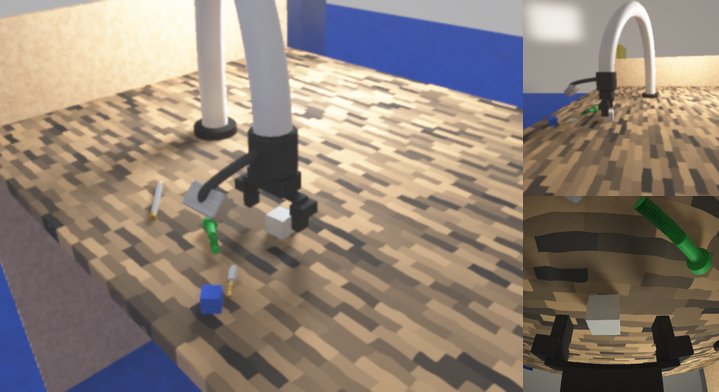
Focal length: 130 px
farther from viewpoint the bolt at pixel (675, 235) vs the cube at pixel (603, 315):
cube
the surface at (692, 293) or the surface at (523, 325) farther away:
surface at (523, 325)
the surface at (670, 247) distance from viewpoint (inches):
3.9
